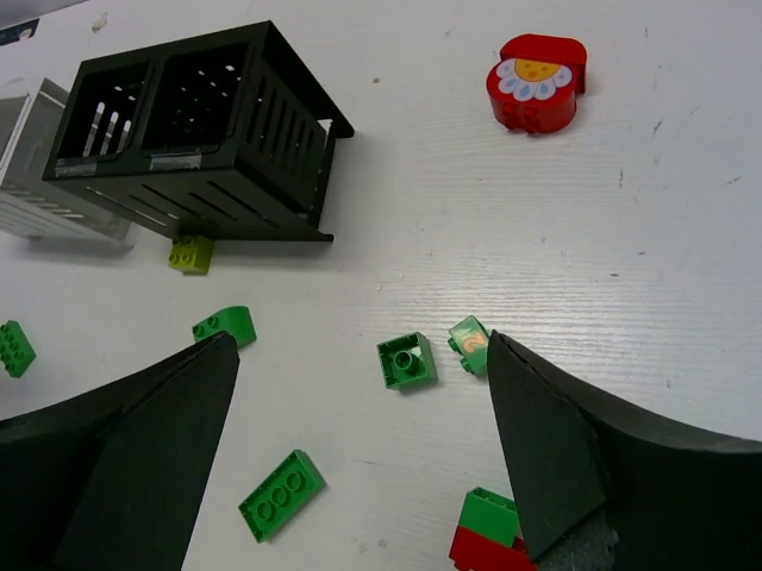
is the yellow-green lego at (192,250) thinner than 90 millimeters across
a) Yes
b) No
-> a
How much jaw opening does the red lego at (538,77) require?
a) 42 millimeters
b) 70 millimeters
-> b
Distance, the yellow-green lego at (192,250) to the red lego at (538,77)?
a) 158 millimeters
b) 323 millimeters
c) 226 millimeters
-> b
